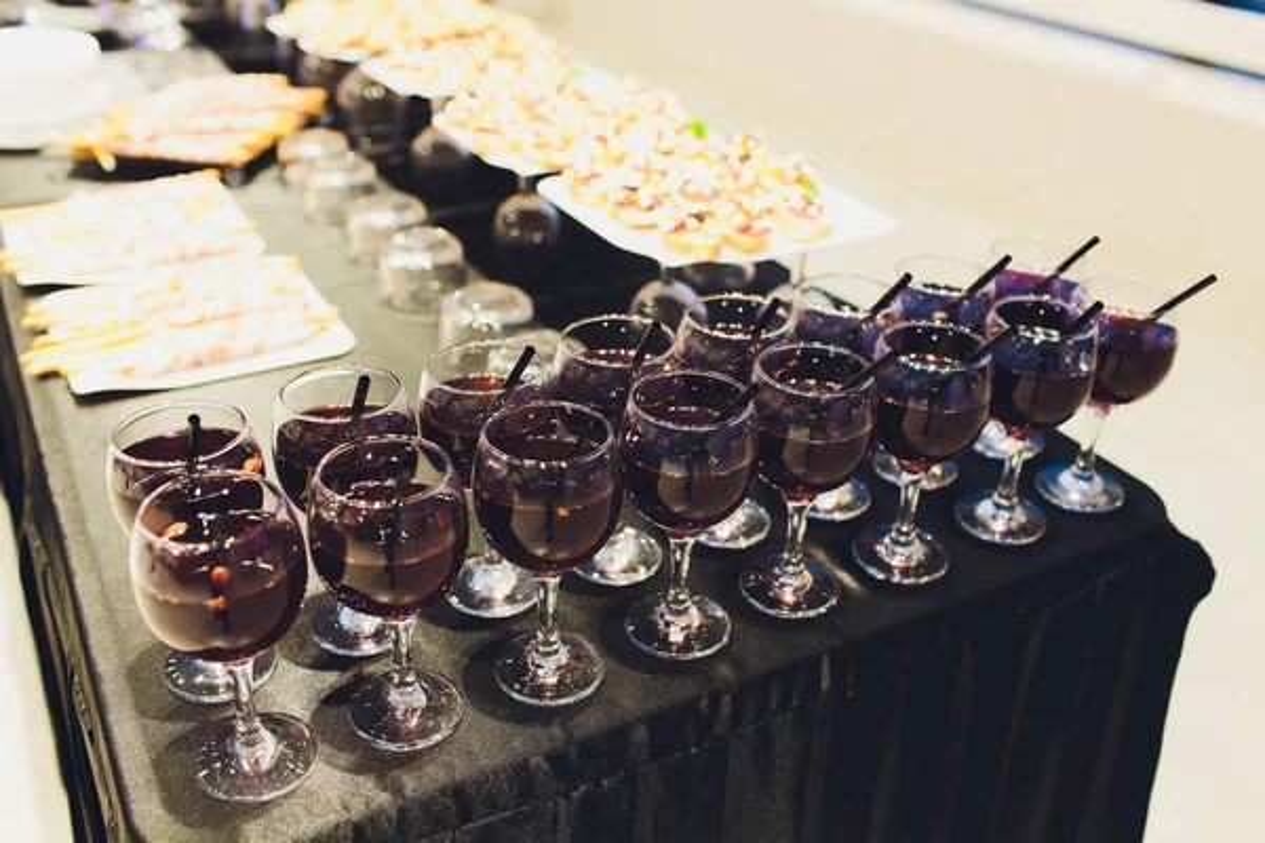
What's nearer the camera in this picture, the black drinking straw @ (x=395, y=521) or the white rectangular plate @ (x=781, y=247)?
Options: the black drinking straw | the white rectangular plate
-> the black drinking straw
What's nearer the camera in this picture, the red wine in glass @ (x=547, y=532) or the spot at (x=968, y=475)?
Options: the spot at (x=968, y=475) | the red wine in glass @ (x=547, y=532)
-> the red wine in glass @ (x=547, y=532)
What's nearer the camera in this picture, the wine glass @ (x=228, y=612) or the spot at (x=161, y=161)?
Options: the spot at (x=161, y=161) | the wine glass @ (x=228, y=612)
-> the wine glass @ (x=228, y=612)
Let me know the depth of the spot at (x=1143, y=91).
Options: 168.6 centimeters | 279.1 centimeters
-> 168.6 centimeters
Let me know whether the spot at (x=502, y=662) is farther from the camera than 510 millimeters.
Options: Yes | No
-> Yes
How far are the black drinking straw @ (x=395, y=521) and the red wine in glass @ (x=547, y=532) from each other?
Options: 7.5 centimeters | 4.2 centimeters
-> 7.5 centimeters
